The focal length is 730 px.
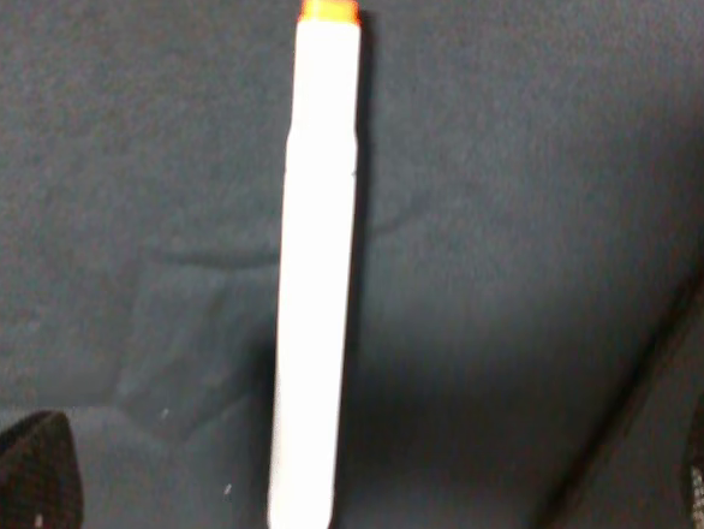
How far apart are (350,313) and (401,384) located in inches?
0.93

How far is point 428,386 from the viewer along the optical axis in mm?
192

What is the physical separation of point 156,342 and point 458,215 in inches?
3.26

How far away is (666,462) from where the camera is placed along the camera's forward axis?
4.53 inches

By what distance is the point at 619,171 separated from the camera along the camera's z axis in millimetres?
185

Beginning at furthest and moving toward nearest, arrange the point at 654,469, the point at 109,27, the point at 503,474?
the point at 503,474, the point at 109,27, the point at 654,469

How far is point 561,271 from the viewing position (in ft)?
0.618

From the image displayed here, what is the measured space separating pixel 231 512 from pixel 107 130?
0.340 feet

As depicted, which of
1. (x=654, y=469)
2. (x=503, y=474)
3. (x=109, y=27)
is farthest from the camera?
(x=503, y=474)

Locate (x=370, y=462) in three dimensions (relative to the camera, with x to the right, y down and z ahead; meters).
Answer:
(0.005, 0.053, 0.195)

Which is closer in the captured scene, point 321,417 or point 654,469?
point 654,469

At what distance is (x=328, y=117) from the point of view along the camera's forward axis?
16.7 cm

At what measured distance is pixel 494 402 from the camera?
19.4 cm

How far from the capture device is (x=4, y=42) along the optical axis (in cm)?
17.1

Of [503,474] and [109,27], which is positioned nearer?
[109,27]

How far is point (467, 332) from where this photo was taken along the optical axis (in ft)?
0.623

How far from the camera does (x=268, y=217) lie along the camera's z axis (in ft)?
0.595

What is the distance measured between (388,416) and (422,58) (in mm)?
92

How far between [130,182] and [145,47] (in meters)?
0.032

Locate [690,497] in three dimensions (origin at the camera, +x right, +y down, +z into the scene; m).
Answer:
(0.050, 0.035, 0.109)

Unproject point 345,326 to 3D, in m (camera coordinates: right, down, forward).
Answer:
(-0.002, 0.016, 0.187)

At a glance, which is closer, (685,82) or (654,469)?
(654,469)

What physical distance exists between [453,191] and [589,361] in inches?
2.30
